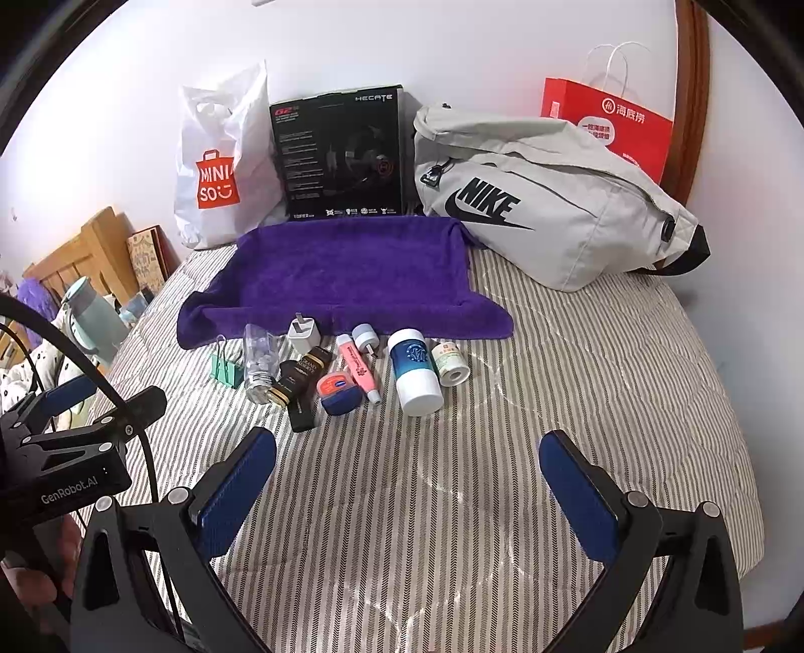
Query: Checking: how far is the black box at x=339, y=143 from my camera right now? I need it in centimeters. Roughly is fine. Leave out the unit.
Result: 41
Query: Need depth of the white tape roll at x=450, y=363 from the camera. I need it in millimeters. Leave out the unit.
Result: 269
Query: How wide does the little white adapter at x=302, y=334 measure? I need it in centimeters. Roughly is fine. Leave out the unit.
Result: 3
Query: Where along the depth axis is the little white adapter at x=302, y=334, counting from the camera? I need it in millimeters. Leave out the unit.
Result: 299
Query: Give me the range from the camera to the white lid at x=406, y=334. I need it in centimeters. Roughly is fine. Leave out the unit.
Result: 28
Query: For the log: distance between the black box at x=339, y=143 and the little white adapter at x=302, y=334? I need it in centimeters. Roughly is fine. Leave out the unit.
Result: 32
